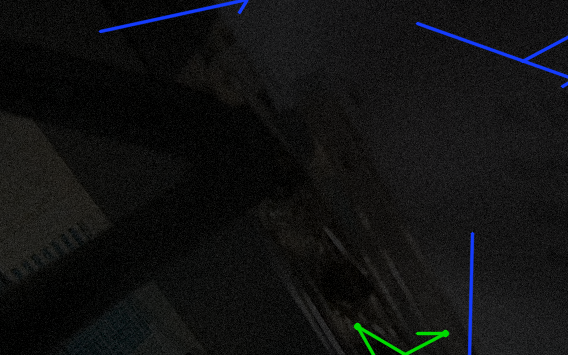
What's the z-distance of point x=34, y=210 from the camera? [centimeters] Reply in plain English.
From the viewpoint of this photo, point x=34, y=210 is 59 centimeters away.

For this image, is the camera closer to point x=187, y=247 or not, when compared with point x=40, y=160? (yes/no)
Yes

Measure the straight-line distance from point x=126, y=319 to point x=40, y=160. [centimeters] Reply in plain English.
Straight-line distance, point x=126, y=319 to point x=40, y=160: 26 centimeters.

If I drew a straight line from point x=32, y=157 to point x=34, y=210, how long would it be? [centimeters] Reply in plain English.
A straight line from point x=32, y=157 to point x=34, y=210 would be 7 centimeters long.

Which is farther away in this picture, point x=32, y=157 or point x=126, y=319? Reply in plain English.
Comparing how far point x=32, y=157 and point x=126, y=319 are from the camera, the farther is point x=126, y=319.

